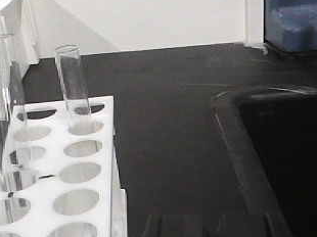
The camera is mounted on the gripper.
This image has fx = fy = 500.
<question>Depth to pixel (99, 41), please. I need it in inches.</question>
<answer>30.9</answer>
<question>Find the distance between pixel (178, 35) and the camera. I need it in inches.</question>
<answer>30.8</answer>
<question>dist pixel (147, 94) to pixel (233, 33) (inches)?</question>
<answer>8.7</answer>
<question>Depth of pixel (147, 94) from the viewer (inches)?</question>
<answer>25.0</answer>
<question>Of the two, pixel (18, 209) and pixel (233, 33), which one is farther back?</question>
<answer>pixel (233, 33)</answer>
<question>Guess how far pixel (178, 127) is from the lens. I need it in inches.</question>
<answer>21.6</answer>
